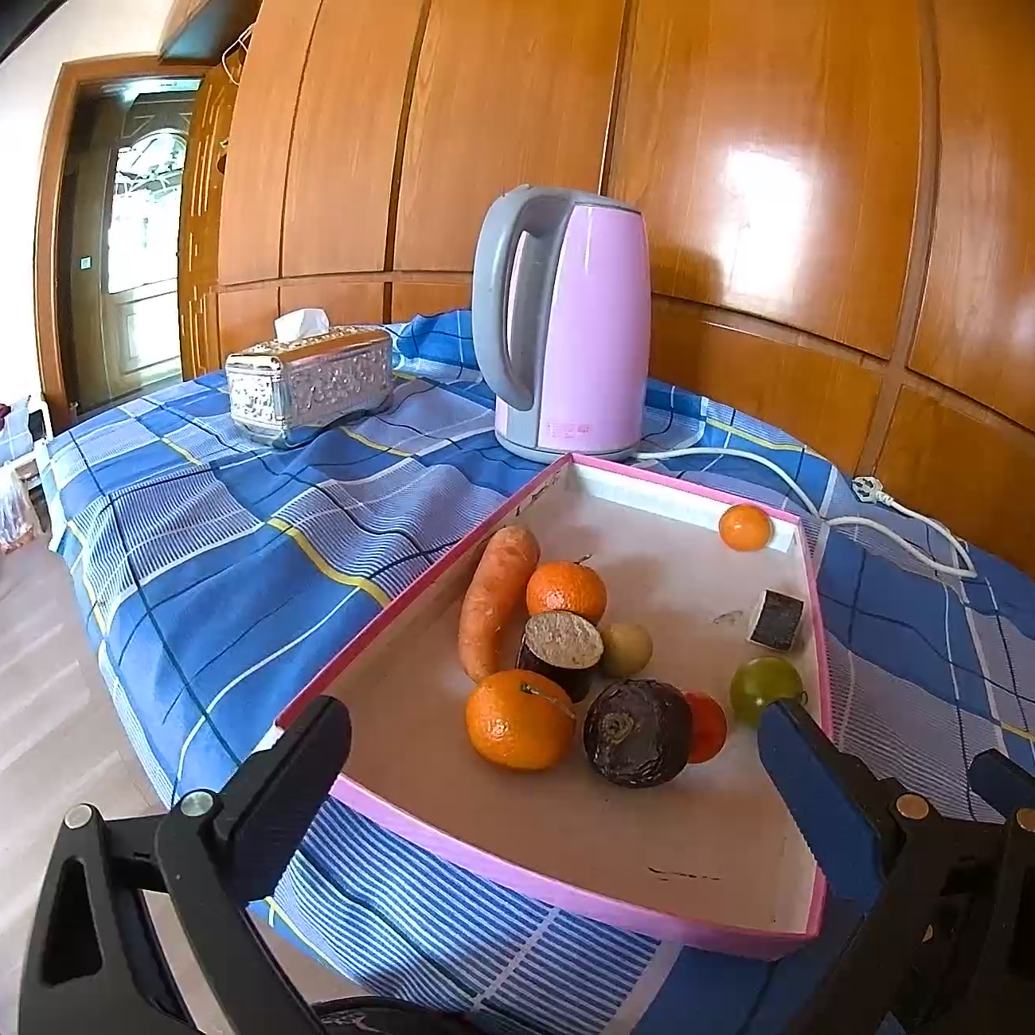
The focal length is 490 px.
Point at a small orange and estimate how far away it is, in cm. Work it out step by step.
Location: (519, 720)
Edge pixels: (466, 720), (575, 720)
Size in the image = 575 − 466 = 109 px
Actual size ≈ 3.8 cm
Distance from the camera = focal length × actual size ÷ size in the image = 490 × 3.8 ÷ 109 = 17.1 cm
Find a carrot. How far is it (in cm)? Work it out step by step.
Location: (497, 591)
Edge pixels: (466, 593), (516, 611)
Size in the image = √((516 − 466)² + (611 − 593)²) = 53 px
Actual size ≈ 2.5 cm
Distance from the camera = focal length × actual size ÷ size in the image = 490 × 2.5 ÷ 53 = 23.1 cm
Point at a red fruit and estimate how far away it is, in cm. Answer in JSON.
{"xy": [709, 728], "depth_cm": 17.1}
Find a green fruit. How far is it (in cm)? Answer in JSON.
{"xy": [763, 681], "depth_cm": 18.6}
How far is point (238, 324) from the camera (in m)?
0.970
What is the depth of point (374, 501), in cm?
34.8
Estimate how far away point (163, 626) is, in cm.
20.5
